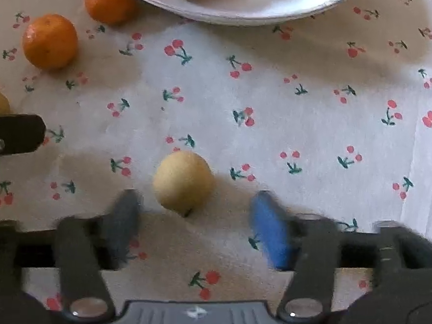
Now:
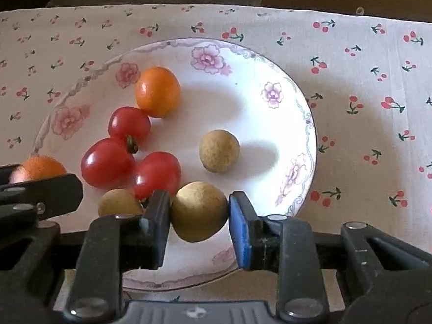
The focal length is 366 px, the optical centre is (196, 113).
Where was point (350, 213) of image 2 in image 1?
[387, 28]
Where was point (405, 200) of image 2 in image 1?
out of view
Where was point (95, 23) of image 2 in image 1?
out of view
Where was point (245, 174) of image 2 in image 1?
out of view
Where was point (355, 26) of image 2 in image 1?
out of view
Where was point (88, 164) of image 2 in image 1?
out of view
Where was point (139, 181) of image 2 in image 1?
out of view
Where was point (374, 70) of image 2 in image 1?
out of view
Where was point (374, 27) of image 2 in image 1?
out of view
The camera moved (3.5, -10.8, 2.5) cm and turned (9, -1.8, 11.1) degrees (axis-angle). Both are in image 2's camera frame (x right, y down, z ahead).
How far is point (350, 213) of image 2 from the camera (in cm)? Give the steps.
Same point in image 1: (387, 28)
Lens distortion: too large to triangulate
Depth ≈ 20.1 cm
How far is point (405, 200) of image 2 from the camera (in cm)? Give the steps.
Same point in image 1: out of view, so can't triangulate
Depth ≈ 19.7 cm
